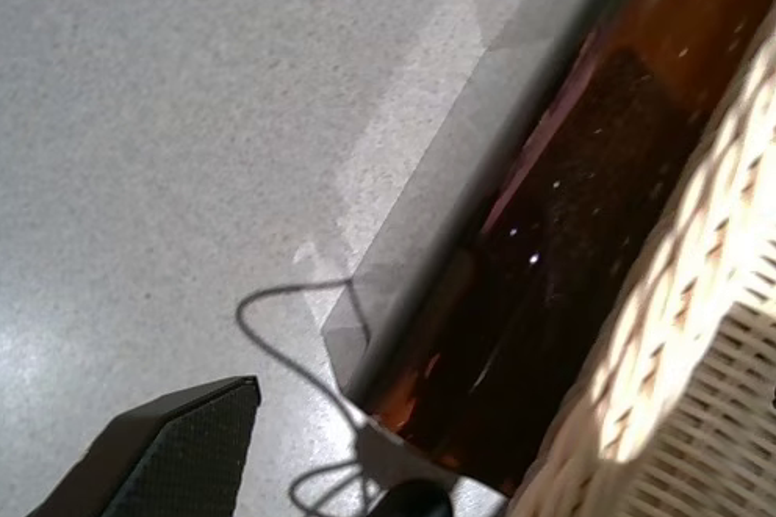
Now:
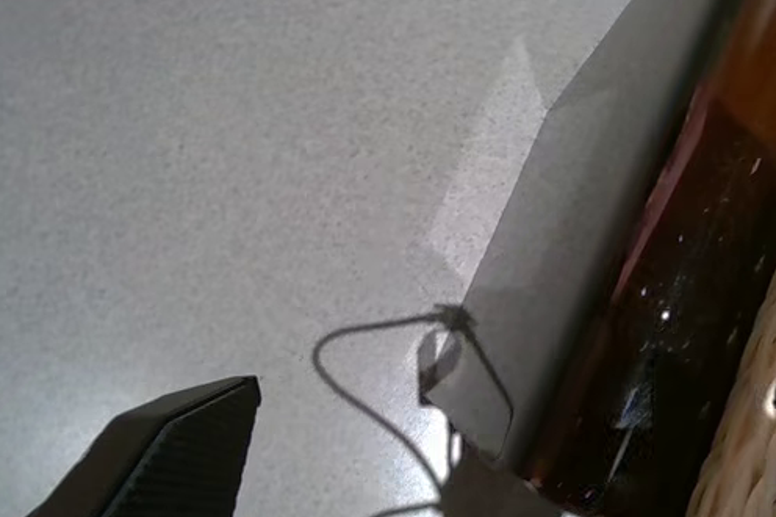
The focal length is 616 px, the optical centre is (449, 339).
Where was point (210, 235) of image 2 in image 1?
[101, 133]
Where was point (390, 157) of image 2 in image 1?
[312, 74]
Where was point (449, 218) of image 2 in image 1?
[369, 150]
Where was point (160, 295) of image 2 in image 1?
[37, 192]
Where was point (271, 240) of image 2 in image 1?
[171, 147]
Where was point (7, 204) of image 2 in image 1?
out of view
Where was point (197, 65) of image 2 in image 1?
out of view
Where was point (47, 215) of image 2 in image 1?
out of view
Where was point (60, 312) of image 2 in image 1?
out of view
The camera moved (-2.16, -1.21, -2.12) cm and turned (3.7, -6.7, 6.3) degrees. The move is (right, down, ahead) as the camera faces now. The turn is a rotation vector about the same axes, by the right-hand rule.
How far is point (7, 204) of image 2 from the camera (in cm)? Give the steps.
Same point in image 1: out of view, so can't triangulate
Depth by eye ≈ 57.1 cm
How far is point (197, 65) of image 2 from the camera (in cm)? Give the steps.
Same point in image 1: out of view, so can't triangulate
Depth by eye ≈ 56.8 cm
